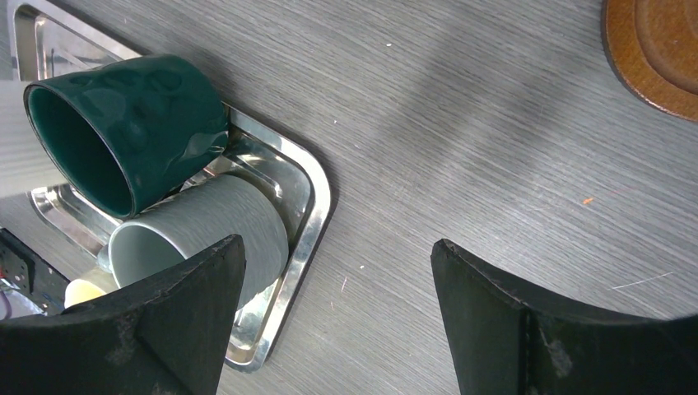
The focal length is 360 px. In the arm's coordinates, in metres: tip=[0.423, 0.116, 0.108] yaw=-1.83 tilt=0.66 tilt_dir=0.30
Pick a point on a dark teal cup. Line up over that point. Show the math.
Dark teal cup: at (129, 119)
Spot straight below the gripper: (395, 186)
Error right in the image ≈ -0.139 m
Error up in the image ≈ 0.046 m
Image right, in the arm's axes = (cos(yaw), sin(yaw)) = (cos(-1.83), sin(-1.83)) = (-0.256, -0.967)
Image up, in the arm's axes = (-sin(yaw), cos(yaw)) = (0.967, -0.256)
Move = error right * image right + error up * image up = -0.139 * (-0.256, -0.967) + 0.046 * (0.967, -0.256) = (0.080, 0.123) m
Goal = tip + move = (0.423, 0.116) + (0.080, 0.123) = (0.503, 0.239) m
Length of the move = sqrt(0.080^2 + 0.123^2) = 0.147 m
Lined up before moving (within 0.02 m)? 0.147 >= 0.02, so no
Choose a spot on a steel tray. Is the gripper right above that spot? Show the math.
Steel tray: at (59, 47)
Spot straight below the gripper: (395, 186)
Error right in the image ≈ -0.315 m
Error up in the image ≈ 0.096 m
Image right, in the arm's axes = (cos(yaw), sin(yaw)) = (cos(-1.83), sin(-1.83)) = (-0.256, -0.967)
Image up, in the arm's axes = (-sin(yaw), cos(yaw)) = (0.967, -0.256)
Move = error right * image right + error up * image up = -0.315 * (-0.256, -0.967) + 0.096 * (0.967, -0.256) = (0.173, 0.280) m
Goal = tip + move = (0.423, 0.116) + (0.173, 0.280) = (0.596, 0.396) m
Length of the move = sqrt(0.173^2 + 0.280^2) = 0.329 m
Lined up (within 0.02 m)? 0.329 >= 0.02, so no
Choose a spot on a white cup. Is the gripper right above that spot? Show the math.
White cup: at (221, 209)
Spot straight below the gripper: (395, 186)
Error right in the image ≈ -0.108 m
Error up in the image ≈ -0.016 m
Image right, in the arm's axes = (cos(yaw), sin(yaw)) = (cos(-1.83), sin(-1.83)) = (-0.256, -0.967)
Image up, in the arm's axes = (-sin(yaw), cos(yaw)) = (0.967, -0.256)
Move = error right * image right + error up * image up = -0.108 * (-0.256, -0.967) + (-0.016) * (0.967, -0.256) = (0.012, 0.109) m
Goal = tip + move = (0.423, 0.116) + (0.012, 0.109) = (0.435, 0.225) m
Length of the move = sqrt(0.012^2 + 0.109^2) = 0.110 m
Lined up (within 0.02 m)? 0.110 >= 0.02, so no
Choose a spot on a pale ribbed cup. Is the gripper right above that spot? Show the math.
Pale ribbed cup: at (30, 172)
Spot straight below the gripper: (395, 186)
Error right in the image ≈ -0.385 m
Error up in the image ≈ -0.022 m (as if seen from straight overhead; perspective puts the point's pixel above the landing spot)
Image right, in the arm's axes = (cos(yaw), sin(yaw)) = (cos(-1.83), sin(-1.83)) = (-0.256, -0.967)
Image up, in the arm's axes = (-sin(yaw), cos(yaw)) = (0.967, -0.256)
Move = error right * image right + error up * image up = -0.385 * (-0.256, -0.967) + (-0.022) * (0.967, -0.256) = (0.077, 0.378) m
Goal = tip + move = (0.423, 0.116) + (0.077, 0.378) = (0.500, 0.494) m
Length of the move = sqrt(0.077^2 + 0.378^2) = 0.386 m
Lined up (within 0.02 m)? 0.386 >= 0.02, so no
